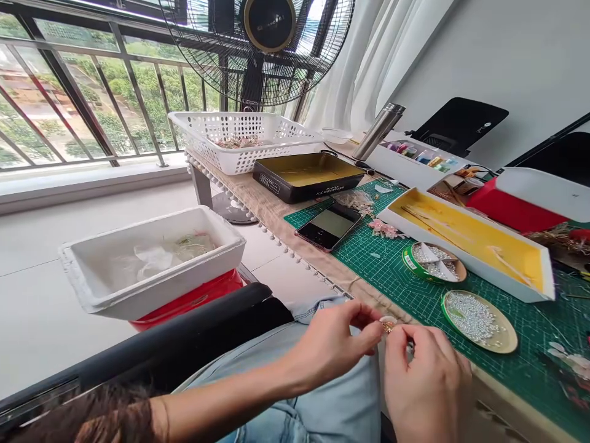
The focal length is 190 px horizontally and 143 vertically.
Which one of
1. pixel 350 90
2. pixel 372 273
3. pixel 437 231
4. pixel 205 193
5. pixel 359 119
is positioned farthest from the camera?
pixel 359 119

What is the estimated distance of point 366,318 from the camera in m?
0.266

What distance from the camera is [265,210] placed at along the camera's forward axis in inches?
15.72

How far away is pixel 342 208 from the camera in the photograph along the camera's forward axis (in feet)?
1.486

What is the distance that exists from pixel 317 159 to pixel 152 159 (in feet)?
4.238

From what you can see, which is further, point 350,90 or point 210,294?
point 350,90

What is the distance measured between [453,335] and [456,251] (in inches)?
7.75

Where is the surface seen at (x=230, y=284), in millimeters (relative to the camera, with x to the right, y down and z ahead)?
(-203, 264, 593)

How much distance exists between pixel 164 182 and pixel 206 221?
129.9cm

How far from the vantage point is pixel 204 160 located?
1.585 feet

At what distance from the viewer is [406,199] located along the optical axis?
55.7 centimetres

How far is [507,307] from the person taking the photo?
359 millimetres

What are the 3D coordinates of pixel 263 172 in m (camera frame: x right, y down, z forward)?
(-0.070, -0.144, 0.429)

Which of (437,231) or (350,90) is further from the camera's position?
(350,90)

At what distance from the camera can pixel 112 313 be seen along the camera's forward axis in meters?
0.361

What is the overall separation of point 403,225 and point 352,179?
0.200m

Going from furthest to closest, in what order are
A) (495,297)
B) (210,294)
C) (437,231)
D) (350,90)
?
(350,90) > (210,294) > (437,231) > (495,297)

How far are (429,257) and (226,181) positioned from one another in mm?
472

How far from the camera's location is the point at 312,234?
1.207 ft

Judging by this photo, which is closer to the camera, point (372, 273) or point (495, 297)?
point (372, 273)

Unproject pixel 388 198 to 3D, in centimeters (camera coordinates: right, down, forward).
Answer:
(25.8, -8.6, 55.7)

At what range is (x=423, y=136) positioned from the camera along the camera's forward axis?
6.071ft

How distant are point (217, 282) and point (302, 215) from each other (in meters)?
0.366
